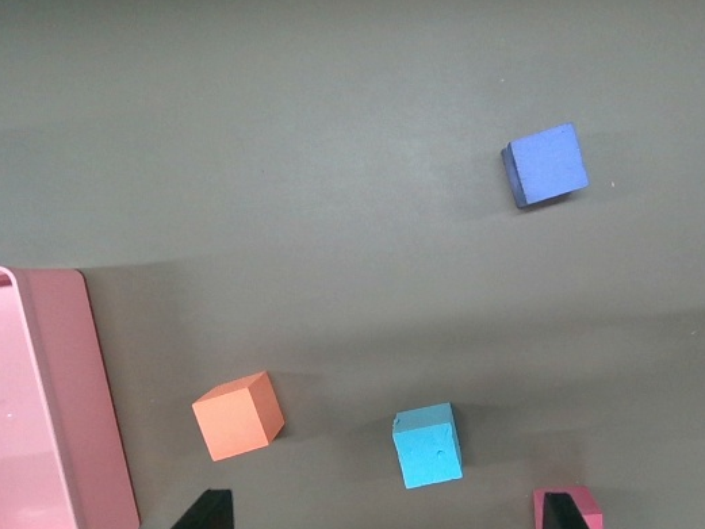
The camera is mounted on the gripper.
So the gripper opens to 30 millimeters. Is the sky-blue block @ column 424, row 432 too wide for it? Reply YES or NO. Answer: YES
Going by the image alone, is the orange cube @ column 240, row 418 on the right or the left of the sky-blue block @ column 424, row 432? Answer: left
